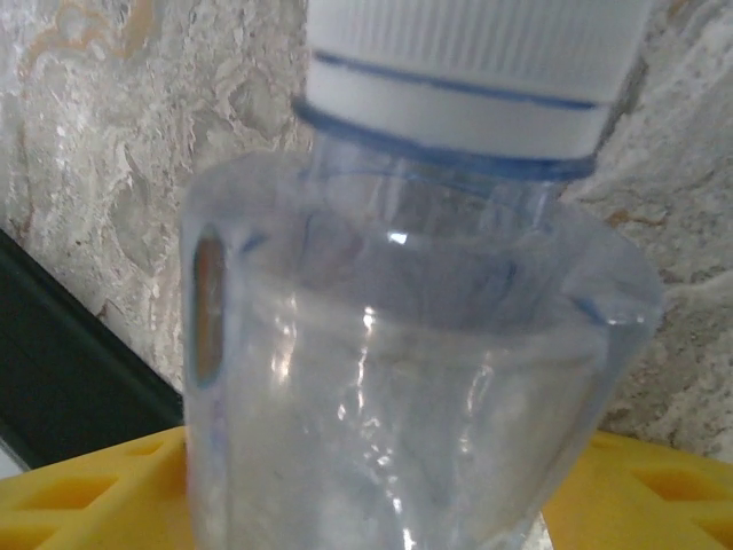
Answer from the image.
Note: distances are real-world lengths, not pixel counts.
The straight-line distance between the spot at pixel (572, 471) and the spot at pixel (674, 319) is 3.1cm.
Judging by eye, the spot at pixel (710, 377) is 7.2cm from the camera.
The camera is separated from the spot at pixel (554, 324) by 7.1cm.
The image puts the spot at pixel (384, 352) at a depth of 6.5cm.
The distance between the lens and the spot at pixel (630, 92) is 6.4cm.
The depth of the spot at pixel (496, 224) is 7.6cm.
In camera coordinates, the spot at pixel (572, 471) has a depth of 7.7cm.
